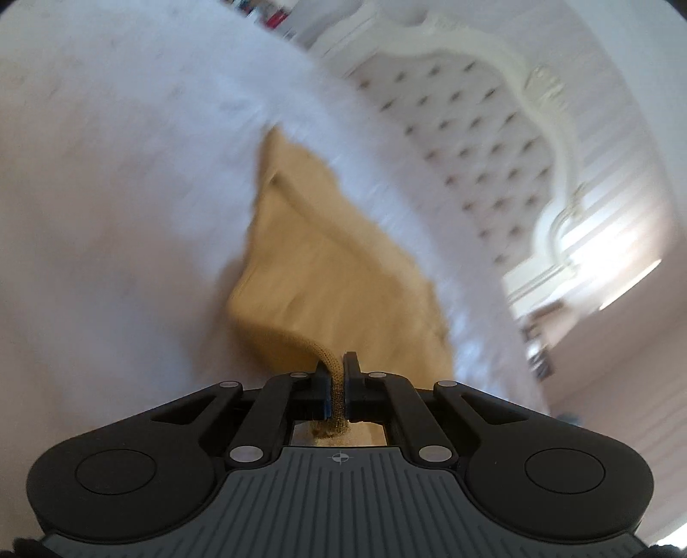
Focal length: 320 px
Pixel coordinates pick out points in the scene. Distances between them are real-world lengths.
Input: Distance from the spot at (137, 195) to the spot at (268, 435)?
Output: Around 188 mm
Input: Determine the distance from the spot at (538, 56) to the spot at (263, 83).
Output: Around 1521 mm
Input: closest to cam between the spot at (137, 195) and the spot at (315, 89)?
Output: The spot at (137, 195)
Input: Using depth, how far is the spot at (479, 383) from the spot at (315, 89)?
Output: Around 944 mm
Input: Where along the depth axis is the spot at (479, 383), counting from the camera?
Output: Around 596 mm
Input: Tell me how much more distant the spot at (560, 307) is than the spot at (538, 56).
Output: Around 573 mm
